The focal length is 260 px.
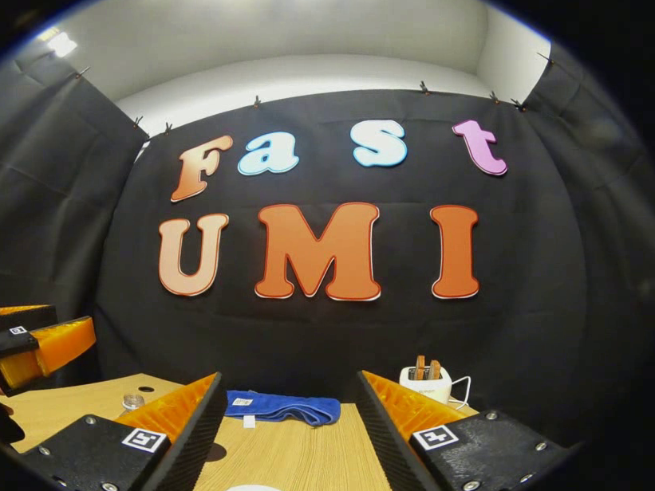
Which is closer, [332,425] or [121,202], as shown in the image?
[332,425]

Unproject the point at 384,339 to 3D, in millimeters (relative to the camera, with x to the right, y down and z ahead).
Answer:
(152, 266, 601)

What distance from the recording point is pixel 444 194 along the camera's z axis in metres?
0.709

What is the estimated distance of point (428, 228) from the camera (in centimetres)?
67.3

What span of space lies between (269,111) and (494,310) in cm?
123.4

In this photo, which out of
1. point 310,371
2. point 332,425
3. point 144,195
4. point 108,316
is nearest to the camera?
point 332,425

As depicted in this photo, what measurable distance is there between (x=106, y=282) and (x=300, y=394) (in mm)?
900

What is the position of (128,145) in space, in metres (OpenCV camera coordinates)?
(-1.125, -0.717, 1.057)

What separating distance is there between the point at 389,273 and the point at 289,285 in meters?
0.270

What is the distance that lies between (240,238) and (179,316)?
1.149 feet

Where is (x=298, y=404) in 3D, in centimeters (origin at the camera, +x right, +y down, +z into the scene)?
(-5.7, 45.8, 53.1)

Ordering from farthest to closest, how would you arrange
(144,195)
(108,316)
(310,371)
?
(144,195), (108,316), (310,371)

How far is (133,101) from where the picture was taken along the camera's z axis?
4.221 feet

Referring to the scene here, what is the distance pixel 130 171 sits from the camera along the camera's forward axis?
1041 millimetres

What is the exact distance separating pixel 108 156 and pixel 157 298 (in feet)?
3.153

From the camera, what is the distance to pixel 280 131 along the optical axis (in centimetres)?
94.3

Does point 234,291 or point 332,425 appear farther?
point 234,291

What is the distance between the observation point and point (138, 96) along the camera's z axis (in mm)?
1269

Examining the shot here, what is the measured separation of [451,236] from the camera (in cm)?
65.0

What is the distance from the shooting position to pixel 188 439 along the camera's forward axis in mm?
57

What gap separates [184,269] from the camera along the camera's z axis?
0.724 m

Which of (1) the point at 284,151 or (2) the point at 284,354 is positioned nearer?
(2) the point at 284,354

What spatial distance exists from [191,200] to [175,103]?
1.265 meters
